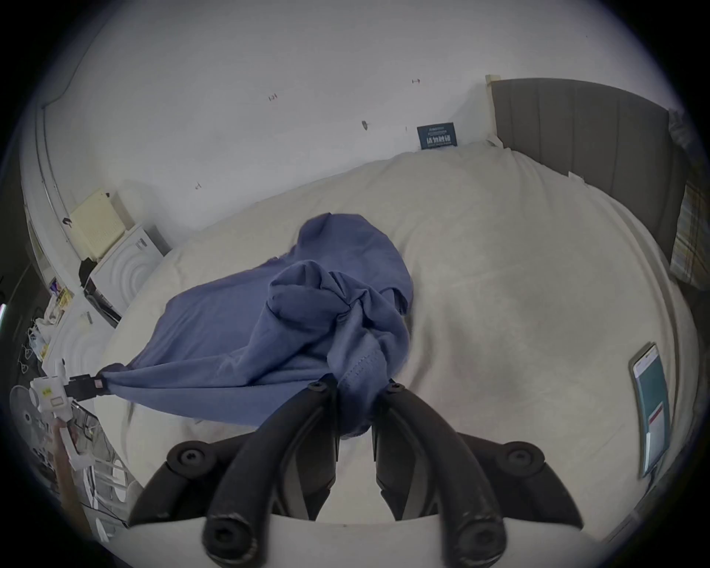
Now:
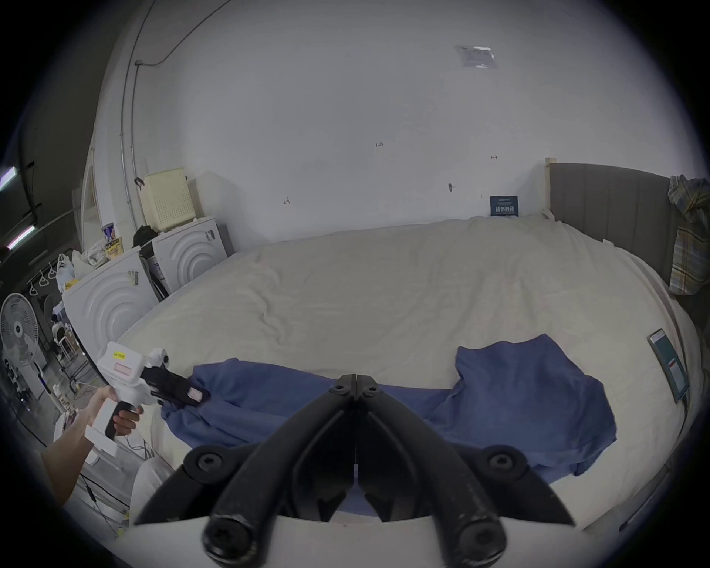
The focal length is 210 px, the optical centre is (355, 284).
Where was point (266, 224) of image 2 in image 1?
[187, 214]
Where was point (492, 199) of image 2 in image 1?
[420, 130]
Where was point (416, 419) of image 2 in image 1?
on the gripper
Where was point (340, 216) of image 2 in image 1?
[251, 185]
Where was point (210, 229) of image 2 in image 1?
[140, 238]
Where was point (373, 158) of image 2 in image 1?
[269, 114]
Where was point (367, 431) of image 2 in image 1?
on the gripper
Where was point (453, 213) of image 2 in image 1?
[375, 154]
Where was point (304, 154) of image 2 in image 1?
[200, 132]
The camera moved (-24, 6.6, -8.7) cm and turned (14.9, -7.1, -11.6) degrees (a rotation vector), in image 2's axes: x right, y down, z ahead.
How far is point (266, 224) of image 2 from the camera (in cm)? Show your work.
Same point in image 1: (187, 214)
Lens distortion: too large to triangulate
Estimated depth ~ 134.9 cm
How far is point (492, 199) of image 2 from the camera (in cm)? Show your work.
Same point in image 1: (420, 130)
Lens distortion: too large to triangulate
Estimated depth ~ 91.8 cm
